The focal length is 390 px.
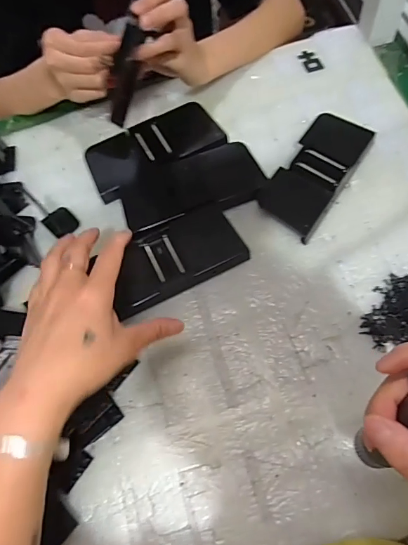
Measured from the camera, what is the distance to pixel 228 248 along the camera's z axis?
42.3cm

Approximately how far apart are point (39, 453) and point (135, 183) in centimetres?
30.4

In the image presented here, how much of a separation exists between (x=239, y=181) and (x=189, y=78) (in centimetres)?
14.0

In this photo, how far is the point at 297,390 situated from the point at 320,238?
170 mm

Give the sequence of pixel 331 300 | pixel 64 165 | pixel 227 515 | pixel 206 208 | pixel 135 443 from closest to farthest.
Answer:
pixel 227 515, pixel 135 443, pixel 331 300, pixel 206 208, pixel 64 165

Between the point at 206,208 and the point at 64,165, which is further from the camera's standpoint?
the point at 64,165

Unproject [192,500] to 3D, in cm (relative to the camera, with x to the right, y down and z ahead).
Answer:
(-1.0, 19.9, 33.5)

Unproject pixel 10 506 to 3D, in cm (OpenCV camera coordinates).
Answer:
(-11.8, 14.4, 24.5)

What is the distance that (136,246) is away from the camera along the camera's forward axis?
1.369 ft

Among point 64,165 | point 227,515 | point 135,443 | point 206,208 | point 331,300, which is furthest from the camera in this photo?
point 64,165

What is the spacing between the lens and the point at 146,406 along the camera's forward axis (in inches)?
14.74

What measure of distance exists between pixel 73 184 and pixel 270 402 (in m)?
0.343

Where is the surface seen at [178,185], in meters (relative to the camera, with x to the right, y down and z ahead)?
(-0.027, -0.096, 0.452)

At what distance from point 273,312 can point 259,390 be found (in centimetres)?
8.0

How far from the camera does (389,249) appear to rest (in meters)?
0.414

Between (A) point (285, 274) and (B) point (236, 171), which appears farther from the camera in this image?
(B) point (236, 171)

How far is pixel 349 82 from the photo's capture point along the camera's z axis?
516 mm

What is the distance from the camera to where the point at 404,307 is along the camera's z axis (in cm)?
37.9

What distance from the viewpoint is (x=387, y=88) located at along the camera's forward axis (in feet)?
1.663

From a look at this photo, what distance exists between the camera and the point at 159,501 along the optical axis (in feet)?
1.108

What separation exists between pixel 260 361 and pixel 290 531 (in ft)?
0.477

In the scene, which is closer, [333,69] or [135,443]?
[135,443]

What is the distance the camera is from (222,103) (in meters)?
0.528
